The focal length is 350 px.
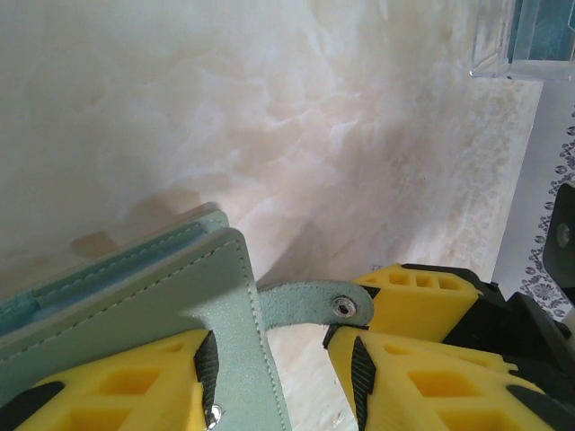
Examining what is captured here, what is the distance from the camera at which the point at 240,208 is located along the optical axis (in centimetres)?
12.8

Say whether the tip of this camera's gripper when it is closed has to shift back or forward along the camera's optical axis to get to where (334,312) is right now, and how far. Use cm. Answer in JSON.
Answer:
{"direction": "forward", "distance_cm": 4.8}

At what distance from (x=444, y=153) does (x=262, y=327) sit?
221 millimetres

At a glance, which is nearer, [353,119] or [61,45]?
[61,45]

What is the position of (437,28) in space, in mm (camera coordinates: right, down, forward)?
(93, -113, 207)

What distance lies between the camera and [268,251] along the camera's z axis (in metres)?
0.15

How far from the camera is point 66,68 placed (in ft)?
0.26

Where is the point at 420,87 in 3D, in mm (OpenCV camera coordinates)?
(83, -78, 210)

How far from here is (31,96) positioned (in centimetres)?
7.5

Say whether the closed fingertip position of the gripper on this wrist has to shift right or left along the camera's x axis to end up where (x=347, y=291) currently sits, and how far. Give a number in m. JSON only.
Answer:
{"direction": "right", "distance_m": 0.025}

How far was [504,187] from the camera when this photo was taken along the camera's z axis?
0.47 metres

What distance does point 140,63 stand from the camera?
0.09 metres

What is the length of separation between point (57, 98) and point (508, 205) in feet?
1.93

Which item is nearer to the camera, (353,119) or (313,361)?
(353,119)

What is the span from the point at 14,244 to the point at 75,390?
0.130 ft

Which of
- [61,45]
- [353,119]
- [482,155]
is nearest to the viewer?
[61,45]

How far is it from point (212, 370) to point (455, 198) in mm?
292

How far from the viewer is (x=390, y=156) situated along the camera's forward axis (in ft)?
0.67

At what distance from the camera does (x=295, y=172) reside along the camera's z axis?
14.5 cm

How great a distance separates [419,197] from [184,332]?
0.693 feet

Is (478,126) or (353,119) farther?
(478,126)

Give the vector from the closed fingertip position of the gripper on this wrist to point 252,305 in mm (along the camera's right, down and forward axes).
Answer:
(-10, -9, 11)

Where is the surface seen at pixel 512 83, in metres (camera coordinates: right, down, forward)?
(0.242, -0.141, 0.365)

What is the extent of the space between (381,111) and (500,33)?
201 millimetres

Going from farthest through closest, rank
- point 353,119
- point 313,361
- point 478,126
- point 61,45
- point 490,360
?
point 478,126, point 313,361, point 353,119, point 490,360, point 61,45

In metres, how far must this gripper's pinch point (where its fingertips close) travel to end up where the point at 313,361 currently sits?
0.12

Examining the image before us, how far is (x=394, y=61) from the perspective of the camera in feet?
0.59
